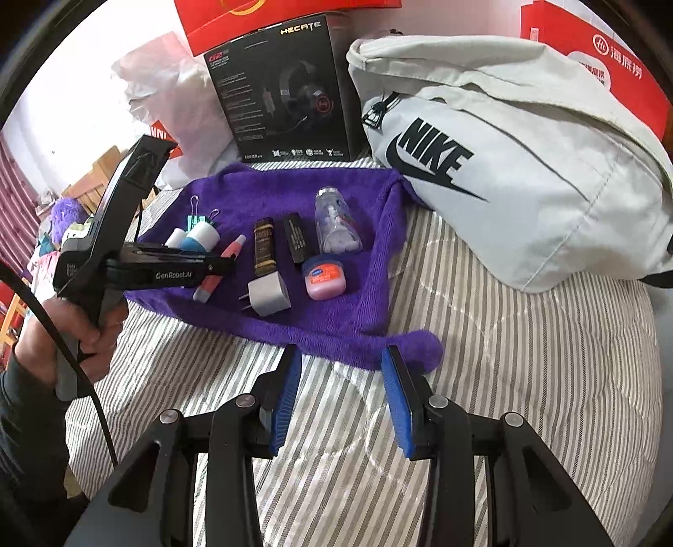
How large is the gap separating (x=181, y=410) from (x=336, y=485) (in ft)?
0.491

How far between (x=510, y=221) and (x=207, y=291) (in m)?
0.276

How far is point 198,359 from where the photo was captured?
0.210 m

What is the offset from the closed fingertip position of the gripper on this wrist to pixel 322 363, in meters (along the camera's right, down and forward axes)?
(-0.016, 0.023, 0.064)

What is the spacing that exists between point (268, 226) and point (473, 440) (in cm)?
27.2

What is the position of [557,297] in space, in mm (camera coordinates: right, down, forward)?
(211, 11, 188)

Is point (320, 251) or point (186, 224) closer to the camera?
point (320, 251)

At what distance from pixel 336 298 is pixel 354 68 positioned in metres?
0.259

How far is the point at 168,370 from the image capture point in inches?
8.13

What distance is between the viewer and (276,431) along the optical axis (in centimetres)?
6.9

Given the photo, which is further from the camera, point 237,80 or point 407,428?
point 237,80

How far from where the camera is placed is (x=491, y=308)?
0.197 meters

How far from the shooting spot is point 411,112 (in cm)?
21.7

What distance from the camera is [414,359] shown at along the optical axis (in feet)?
0.506

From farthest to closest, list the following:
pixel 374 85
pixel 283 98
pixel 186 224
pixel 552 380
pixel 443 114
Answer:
pixel 186 224 → pixel 283 98 → pixel 374 85 → pixel 443 114 → pixel 552 380

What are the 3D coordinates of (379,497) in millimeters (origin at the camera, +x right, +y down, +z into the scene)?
(25, 142, 130)

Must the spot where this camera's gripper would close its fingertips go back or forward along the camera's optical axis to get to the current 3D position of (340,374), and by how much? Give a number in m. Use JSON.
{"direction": "forward", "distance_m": 0.058}

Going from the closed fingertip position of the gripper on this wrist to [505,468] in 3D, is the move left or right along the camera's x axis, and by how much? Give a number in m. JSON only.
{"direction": "right", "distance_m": 0.045}

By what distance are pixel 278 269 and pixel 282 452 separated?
16.8 cm

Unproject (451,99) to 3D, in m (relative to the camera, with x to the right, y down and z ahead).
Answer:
(0.102, -0.173, 0.178)

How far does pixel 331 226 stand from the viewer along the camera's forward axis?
8.94 inches

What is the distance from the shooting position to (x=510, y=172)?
0.143 m

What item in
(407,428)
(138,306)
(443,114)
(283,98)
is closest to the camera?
(407,428)

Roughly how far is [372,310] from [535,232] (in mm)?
133

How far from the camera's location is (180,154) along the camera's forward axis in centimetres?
33.7

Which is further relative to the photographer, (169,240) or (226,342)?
(169,240)

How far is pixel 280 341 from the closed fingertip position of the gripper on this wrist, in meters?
0.066
